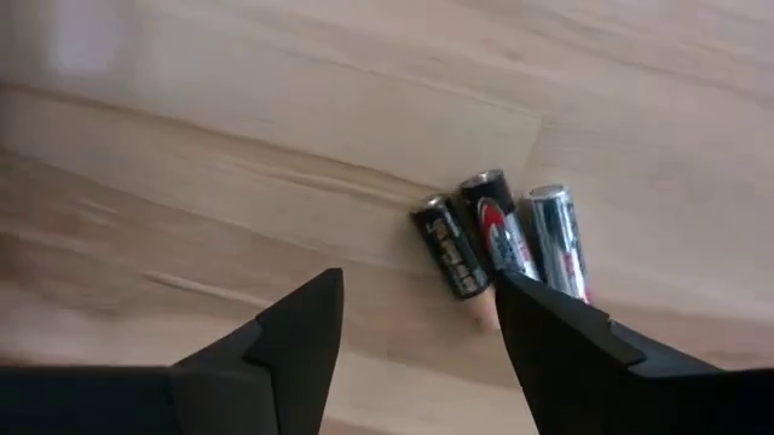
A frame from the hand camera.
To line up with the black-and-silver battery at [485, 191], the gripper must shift right.
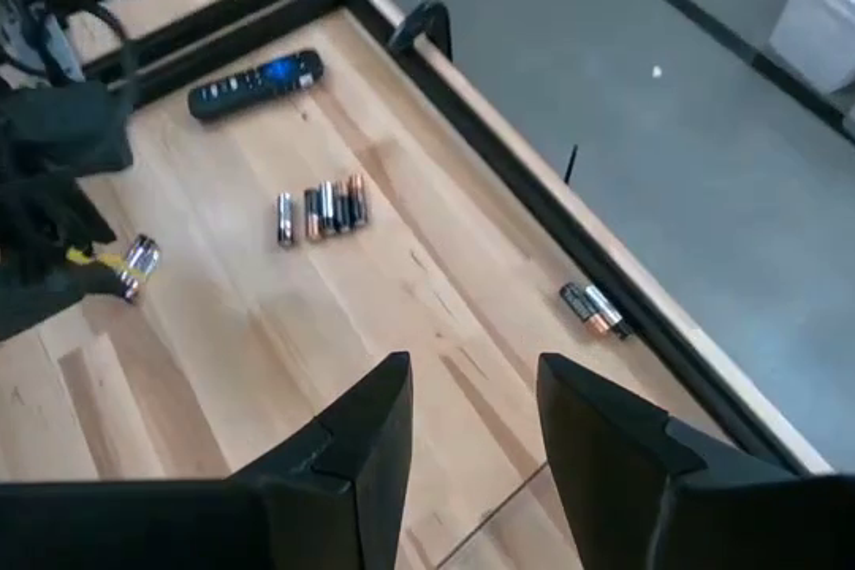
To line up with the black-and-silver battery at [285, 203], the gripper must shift left.
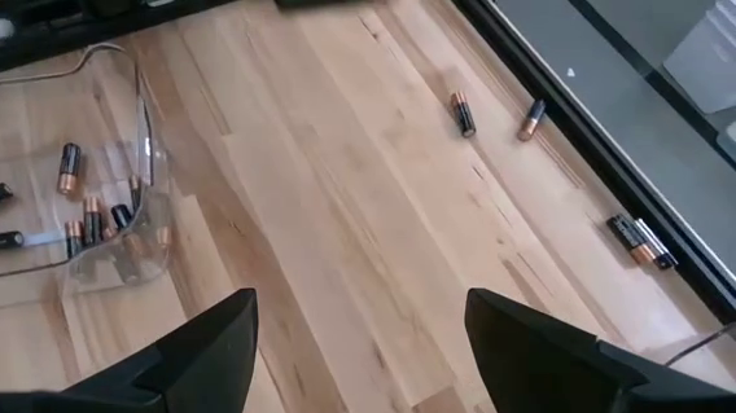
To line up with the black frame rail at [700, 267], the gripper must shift right.
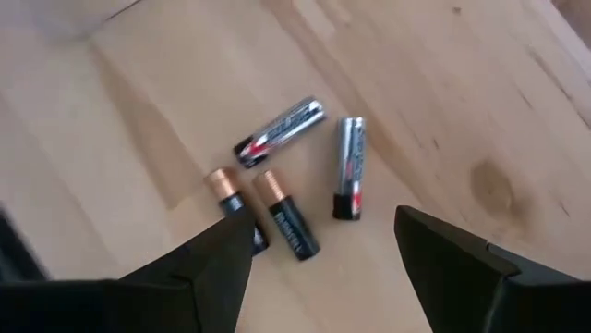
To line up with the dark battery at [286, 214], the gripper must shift left.
